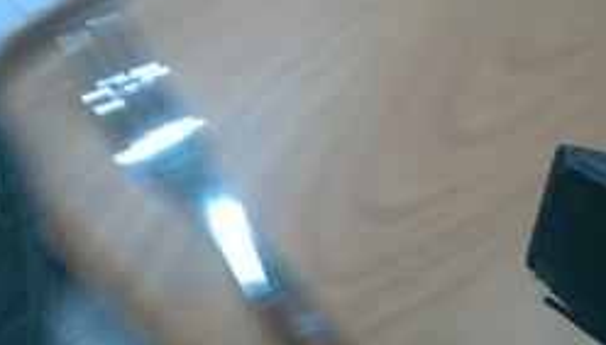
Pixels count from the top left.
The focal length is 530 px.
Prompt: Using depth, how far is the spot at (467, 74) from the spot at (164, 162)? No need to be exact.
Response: 12 cm.

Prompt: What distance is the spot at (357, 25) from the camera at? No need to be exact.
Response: 21 cm.

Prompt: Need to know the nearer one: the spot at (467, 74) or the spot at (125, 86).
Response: The spot at (125, 86).

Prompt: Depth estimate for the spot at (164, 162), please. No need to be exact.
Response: 17 cm.

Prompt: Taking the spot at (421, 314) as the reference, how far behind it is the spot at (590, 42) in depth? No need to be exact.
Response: 7 cm.

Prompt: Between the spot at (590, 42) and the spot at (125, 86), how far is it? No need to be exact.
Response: 19 cm.

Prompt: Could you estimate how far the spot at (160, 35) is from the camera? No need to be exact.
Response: 19 cm.

